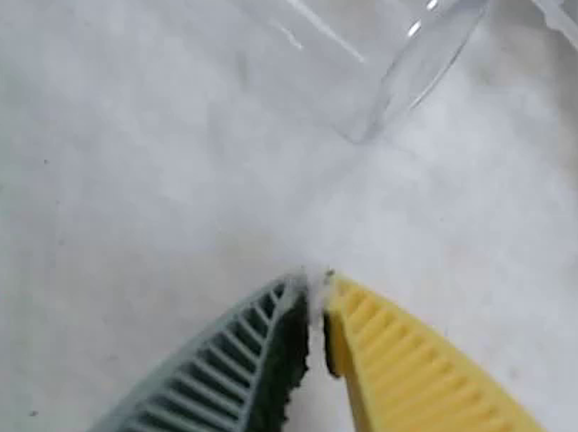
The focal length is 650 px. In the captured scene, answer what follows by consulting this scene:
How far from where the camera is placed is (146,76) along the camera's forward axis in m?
0.18

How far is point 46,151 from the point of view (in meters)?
0.18

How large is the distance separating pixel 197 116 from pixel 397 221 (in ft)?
0.20

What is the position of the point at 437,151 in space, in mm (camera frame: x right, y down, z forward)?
(40, -17, 170)

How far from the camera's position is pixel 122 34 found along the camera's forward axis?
17.9 centimetres

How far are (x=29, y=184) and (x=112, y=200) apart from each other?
0.02 m

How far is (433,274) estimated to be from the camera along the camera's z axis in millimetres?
170

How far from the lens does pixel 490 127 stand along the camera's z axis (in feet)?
0.55

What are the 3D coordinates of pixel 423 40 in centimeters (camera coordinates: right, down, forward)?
(3.6, -4.7, 16.9)

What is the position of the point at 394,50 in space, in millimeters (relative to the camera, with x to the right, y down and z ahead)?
(28, -45, 171)

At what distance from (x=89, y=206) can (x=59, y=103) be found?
0.03 metres

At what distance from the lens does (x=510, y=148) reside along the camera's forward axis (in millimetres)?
168

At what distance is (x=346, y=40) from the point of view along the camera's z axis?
0.17m

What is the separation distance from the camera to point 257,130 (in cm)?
17.5

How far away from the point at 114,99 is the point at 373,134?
71mm

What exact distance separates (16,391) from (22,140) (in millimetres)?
67

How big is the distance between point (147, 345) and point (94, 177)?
47 millimetres

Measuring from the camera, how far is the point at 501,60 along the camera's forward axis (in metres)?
0.17
